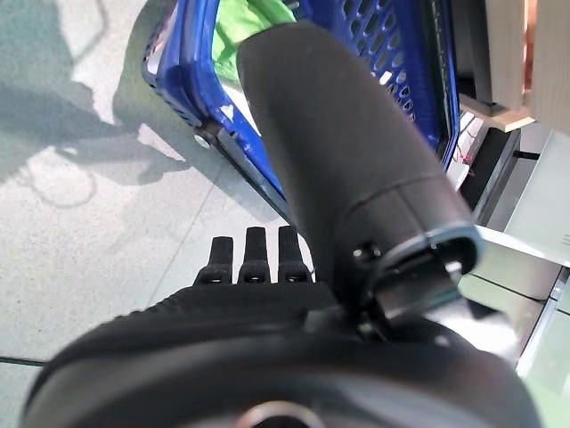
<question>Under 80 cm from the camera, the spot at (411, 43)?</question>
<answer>yes</answer>
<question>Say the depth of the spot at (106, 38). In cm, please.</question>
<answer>36.2 cm</answer>
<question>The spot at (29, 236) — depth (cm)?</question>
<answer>37.9 cm</answer>
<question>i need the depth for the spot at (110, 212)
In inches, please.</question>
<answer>17.1 in</answer>
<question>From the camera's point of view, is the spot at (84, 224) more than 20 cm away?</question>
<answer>yes</answer>
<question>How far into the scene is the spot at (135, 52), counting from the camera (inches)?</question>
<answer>15.2 in</answer>
